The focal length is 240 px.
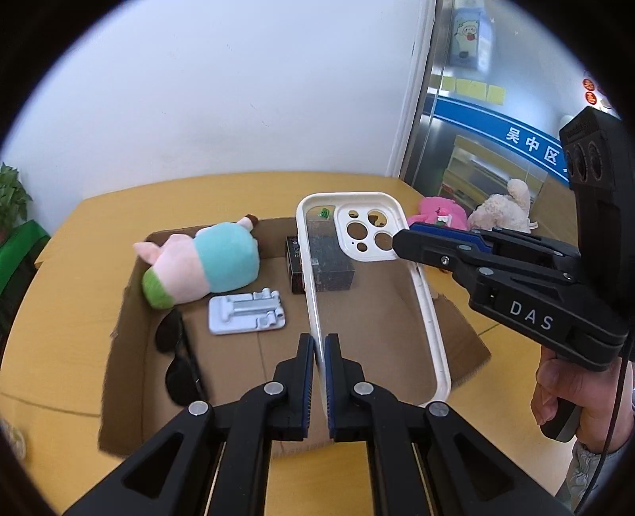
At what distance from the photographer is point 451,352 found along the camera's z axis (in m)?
0.31

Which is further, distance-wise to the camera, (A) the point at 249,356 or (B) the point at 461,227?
(B) the point at 461,227

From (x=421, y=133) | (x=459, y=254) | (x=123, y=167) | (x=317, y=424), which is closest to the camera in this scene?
(x=459, y=254)

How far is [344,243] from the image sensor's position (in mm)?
148

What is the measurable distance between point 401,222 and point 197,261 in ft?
0.84

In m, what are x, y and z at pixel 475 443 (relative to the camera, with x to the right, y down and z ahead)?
(0.044, 0.047, 0.045)

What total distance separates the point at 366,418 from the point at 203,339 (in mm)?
287

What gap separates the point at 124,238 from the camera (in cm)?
43.0

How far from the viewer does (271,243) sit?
0.42m

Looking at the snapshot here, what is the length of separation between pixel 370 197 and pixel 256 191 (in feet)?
1.92

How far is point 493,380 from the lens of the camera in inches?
11.87

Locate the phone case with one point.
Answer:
(368, 293)

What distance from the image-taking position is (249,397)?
0.229ft

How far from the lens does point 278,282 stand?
0.40m

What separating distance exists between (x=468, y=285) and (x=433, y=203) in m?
0.60

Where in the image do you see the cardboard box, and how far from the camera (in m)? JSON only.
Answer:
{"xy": [122, 357], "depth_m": 0.192}

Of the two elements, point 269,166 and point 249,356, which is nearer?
point 249,356

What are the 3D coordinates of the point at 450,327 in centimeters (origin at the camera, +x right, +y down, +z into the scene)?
(19.2, 7.7, 31.0)

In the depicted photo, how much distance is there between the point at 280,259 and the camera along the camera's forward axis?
0.44m
